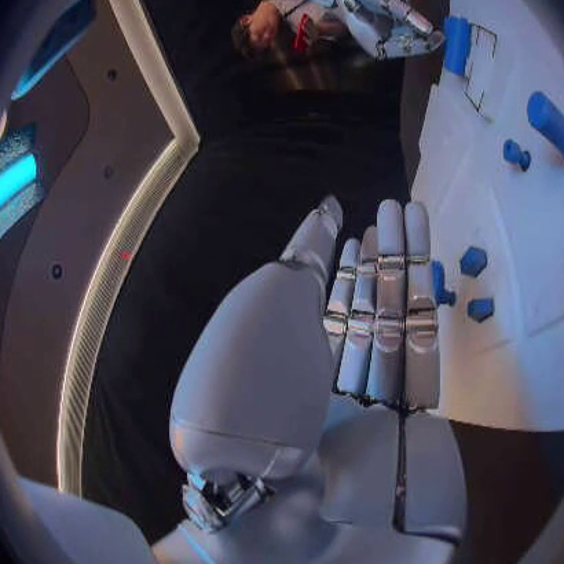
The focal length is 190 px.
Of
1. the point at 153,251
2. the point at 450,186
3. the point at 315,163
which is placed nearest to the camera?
the point at 450,186

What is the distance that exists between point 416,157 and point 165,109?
172.4 centimetres

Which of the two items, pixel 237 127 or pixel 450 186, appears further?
pixel 237 127

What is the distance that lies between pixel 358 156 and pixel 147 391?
4.794ft

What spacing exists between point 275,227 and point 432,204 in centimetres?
64.9

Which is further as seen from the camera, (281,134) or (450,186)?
(281,134)

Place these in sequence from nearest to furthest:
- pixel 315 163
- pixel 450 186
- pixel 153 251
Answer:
pixel 450 186 < pixel 315 163 < pixel 153 251

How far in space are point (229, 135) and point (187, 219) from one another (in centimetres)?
66.8

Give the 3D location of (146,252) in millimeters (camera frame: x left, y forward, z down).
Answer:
(986, 1149, -169)

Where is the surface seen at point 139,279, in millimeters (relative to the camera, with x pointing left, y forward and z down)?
(985, 1078, -11)

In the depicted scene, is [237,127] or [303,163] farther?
[237,127]

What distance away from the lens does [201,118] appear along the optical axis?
4.178 feet

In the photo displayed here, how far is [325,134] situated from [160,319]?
4.047ft

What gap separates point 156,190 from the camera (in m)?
1.234

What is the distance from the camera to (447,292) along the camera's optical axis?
143mm

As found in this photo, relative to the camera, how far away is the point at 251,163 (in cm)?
103.5

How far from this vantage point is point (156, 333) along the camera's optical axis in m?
0.873

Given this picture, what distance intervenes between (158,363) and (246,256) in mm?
644

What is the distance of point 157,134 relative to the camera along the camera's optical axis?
1120mm

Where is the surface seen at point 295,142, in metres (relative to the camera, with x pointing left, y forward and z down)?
(-0.066, 0.968, -0.653)

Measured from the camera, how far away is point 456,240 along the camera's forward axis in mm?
149

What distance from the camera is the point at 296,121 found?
1045 mm

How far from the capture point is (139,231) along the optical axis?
3.953ft
